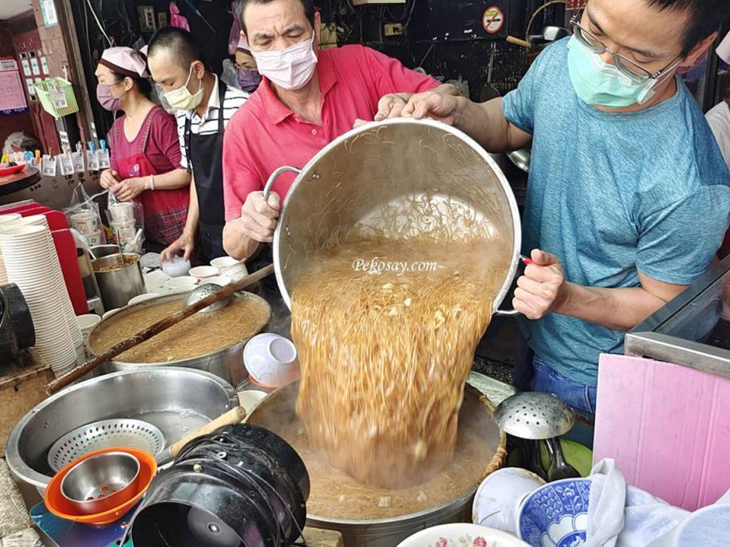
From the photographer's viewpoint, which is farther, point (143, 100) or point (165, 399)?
point (143, 100)

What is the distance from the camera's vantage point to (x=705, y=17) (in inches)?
48.3

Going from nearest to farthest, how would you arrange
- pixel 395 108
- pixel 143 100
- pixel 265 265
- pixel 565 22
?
pixel 395 108
pixel 265 265
pixel 143 100
pixel 565 22

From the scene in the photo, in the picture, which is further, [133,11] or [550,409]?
[133,11]

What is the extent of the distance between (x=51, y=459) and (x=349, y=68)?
5.68 feet

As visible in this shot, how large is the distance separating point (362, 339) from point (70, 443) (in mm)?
984

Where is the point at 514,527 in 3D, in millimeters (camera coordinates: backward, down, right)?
(-1093, 496, 291)

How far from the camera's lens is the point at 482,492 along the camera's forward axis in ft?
3.87

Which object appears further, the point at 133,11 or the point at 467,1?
the point at 467,1

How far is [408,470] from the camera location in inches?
62.0

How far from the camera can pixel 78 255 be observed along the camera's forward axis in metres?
2.57

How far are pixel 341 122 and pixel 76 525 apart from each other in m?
1.59

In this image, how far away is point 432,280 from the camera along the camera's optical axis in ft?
5.62

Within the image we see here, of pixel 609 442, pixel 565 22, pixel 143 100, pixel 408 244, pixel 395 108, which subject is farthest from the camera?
pixel 565 22

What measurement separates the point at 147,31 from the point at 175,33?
1.76 m

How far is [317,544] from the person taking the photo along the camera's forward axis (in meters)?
1.06

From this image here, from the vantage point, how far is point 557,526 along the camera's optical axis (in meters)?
1.10

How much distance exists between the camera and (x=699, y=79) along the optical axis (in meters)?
4.31

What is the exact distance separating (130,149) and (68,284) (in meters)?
1.75

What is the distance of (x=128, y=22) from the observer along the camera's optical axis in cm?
452

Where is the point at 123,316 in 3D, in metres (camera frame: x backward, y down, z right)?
(-2.40, 0.19, -1.04)

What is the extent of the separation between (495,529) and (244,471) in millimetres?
481

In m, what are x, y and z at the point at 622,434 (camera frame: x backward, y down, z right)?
(-1.15, 0.33, 0.53)
